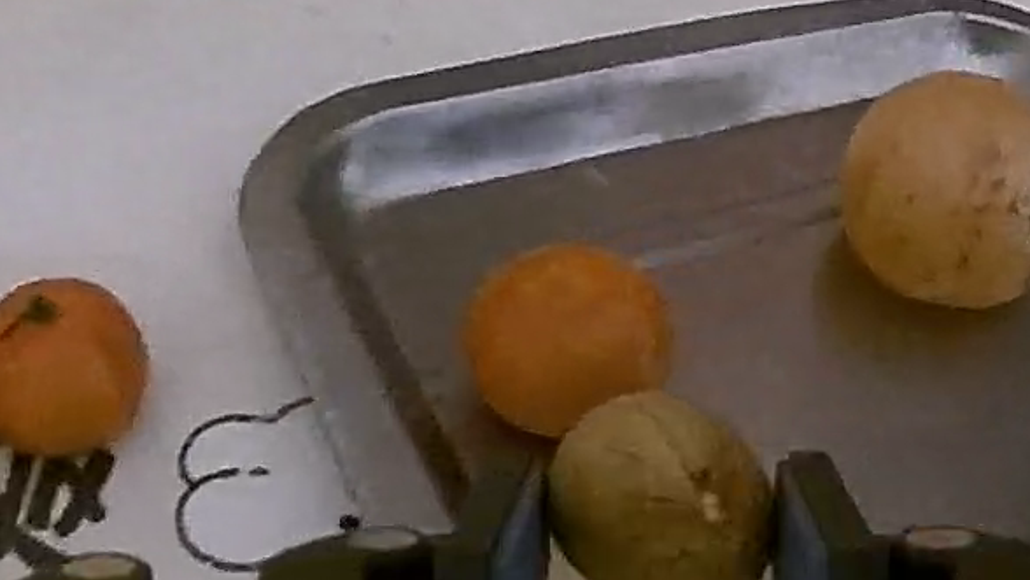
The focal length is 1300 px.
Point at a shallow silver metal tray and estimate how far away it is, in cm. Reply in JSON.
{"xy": [789, 51], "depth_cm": 28.8}
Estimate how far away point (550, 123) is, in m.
0.263
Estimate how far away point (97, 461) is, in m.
0.190
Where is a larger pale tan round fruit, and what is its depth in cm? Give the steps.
Position in the image: (955, 191)
Edge pixels: (956, 70), (956, 311)
Size in the image = 311 - 70 = 241 px
True size: about 4.4 cm
Depth = focal length * true size / size in the image = 1300 * 4.4 / 241 = 23.7 cm
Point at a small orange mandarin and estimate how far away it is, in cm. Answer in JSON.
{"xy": [56, 367], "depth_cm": 17.9}
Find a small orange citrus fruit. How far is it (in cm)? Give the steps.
Position in the image: (564, 335)
Edge pixels: (470, 382), (657, 284)
Size in the image = sqrt((657 - 470)^2 + (382 - 284)^2) = 211 px
True size: about 3.3 cm
Depth = focal length * true size / size in the image = 1300 * 3.3 / 211 = 20.3 cm
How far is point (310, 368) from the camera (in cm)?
19.8
